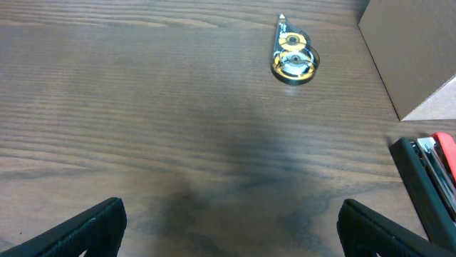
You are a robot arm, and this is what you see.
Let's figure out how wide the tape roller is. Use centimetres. 4.4
